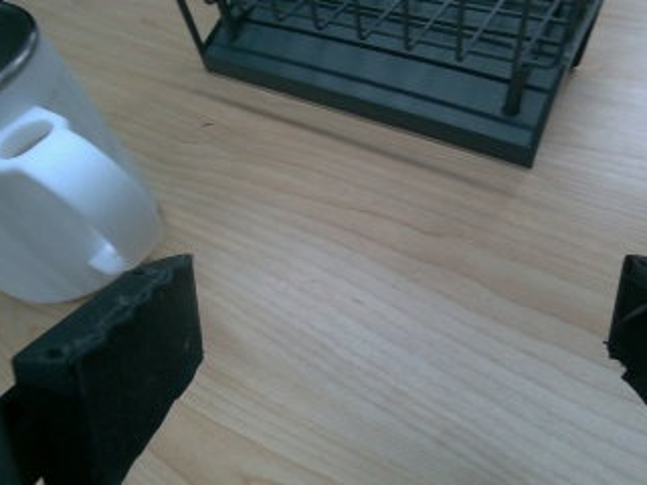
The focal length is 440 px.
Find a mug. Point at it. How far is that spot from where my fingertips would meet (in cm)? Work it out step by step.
Where the fingertips would meet: pixel (402, 267), depth ≈ 11.2 cm
Mug: pixel (51, 225), depth ≈ 16.8 cm
Ahead = object depth − fingertip depth = 16.8 − 11.2 = 5.6 cm
Right of the fingertips ≈ -13.0 cm
Down from the fingertips ≈ -1.3 cm
Straight-line distance = √(ahead² + right² + down²) = √(5.6² + (-13.0)² + (-1.3)²) = 14.2 cm
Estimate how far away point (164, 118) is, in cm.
28.1
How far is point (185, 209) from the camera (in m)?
0.236
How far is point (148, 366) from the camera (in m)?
0.072
